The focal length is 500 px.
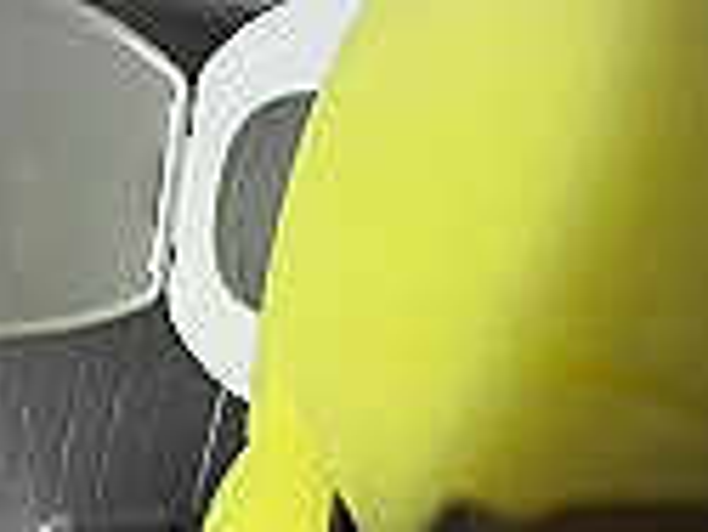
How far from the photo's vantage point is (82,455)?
0.88 meters

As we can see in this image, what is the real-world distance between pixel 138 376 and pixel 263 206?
20.96 inches

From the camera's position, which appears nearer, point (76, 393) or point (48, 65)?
point (48, 65)

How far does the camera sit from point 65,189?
516mm

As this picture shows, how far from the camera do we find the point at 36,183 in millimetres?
500

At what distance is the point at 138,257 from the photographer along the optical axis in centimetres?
56.4

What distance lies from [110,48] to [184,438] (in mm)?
799

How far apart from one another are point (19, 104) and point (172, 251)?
22.0cm

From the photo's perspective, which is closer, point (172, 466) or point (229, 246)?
point (229, 246)

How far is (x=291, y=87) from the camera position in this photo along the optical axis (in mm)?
456

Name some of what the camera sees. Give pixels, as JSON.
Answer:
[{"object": "sponge", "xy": [523, 240]}]

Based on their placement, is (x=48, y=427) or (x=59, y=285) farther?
(x=48, y=427)

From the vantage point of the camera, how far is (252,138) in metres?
0.54

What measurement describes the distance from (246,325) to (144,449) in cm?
67.1

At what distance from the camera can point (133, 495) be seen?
976 millimetres

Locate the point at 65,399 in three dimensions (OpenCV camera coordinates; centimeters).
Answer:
(-51.5, 23.8, 83.1)

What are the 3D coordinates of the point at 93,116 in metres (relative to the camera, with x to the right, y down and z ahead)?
(-0.289, -0.167, 0.523)

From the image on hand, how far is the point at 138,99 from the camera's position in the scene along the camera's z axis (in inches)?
21.50
